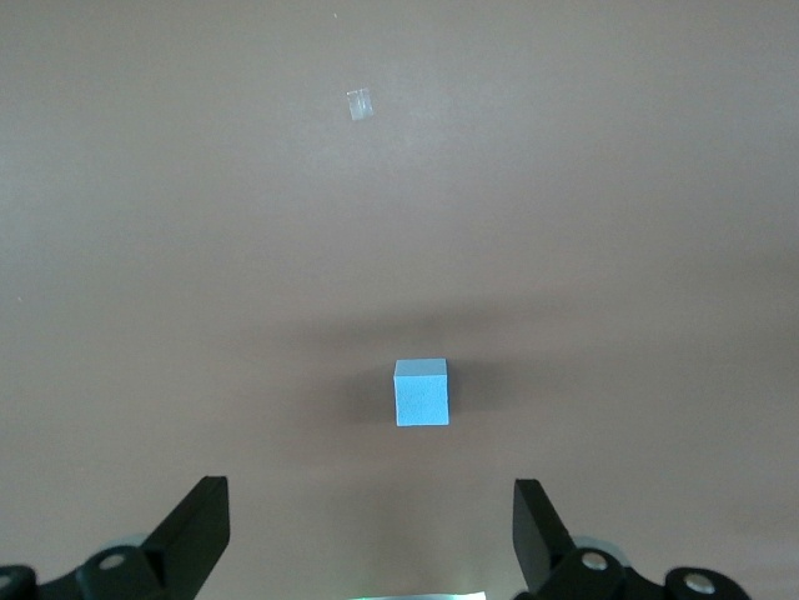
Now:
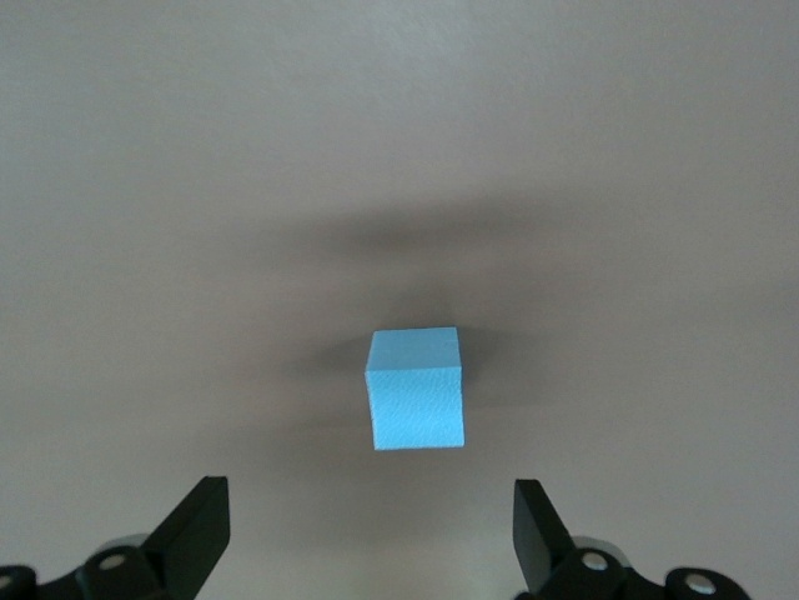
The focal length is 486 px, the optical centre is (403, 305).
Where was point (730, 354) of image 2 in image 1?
[611, 375]
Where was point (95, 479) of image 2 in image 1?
[209, 453]
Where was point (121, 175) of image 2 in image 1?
[262, 262]
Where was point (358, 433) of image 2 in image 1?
[384, 423]
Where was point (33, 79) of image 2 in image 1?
[225, 213]
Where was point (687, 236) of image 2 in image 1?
[576, 304]
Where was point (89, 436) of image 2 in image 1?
[211, 422]
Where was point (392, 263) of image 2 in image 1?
[409, 315]
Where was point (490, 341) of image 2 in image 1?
[465, 364]
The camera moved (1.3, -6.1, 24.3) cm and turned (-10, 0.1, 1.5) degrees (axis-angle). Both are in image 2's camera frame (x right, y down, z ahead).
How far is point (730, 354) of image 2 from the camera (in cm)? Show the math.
In image 1: (611, 375)
Lens distortion: small
Without the rotation = (611, 375) rotated by (10, -0.1, -1.5) degrees = (609, 284)
Shift in x = 609 - 730 = -121 px
Pixels from centre = 609 - 403 = 206 px
Depth = (focal length * move right - pixels from centre * move ahead) / shift = (486 * 1.3 - 206 * 24.3) / (-121) = (631.8 - 5005.8) / (-121) = -4374 / (-121) = 36.1 cm
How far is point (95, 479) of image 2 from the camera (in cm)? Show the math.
In image 1: (209, 453)
Lens distortion: small
Without the rotation = (209, 453) rotated by (10, -0.1, -1.5) degrees = (218, 369)
Shift in x = 218 - 95 = 123 px
Pixels from centre = 218 - 403 = -185 px
Depth = (focal length * move right - pixels from centre * move ahead) / shift = (486 * 1.3 - (-185) * 24.3) / 123 = (631.8 - (-4495.5)) / 123 = 5127.3 / 123 = 41.7 cm
